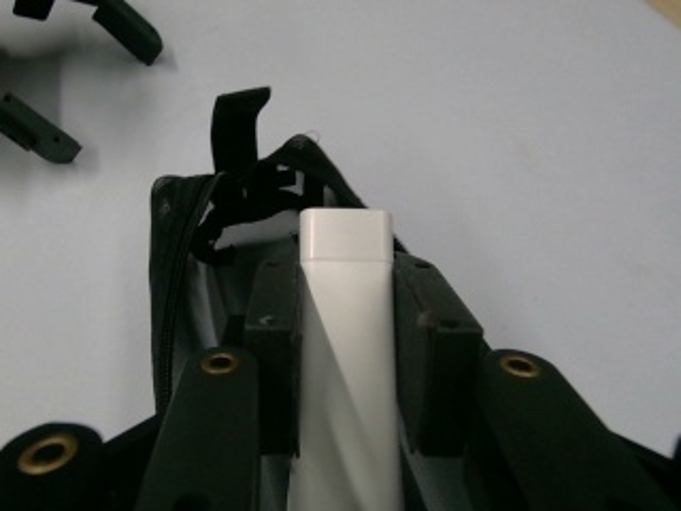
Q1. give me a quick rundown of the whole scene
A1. A black gripper in the foreground is holding a long white rectangular object with rounded edges. Behind and below it is an open black zippered pouch on a pale, plain surface. Some other black parts are partly visible at the top left.

Q2. Estimate, in the real 3D scene, the distance from the white block located at (345, 320) to the surface at (558, 192). Measure in cm. Roughly is fine.
A2. roughly 19 centimetres

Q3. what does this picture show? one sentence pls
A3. A black two-jaw gripper holds a smooth white rectangular object over an open dark zippered bag on a light surface.

Q4. How far into the scene is the surface at (203, 307), counting from the camera? Measure in cm. Roughly is fine.
A4. Estimated at 20 centimetres.

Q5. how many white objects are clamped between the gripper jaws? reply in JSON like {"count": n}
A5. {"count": 1}

Q6. What's the range from the camera to the surface at (488, 54)? Measure in cm. Roughly is fine.
A6. 30 centimetres or so.

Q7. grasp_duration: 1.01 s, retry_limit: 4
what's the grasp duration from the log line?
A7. 1.01 s

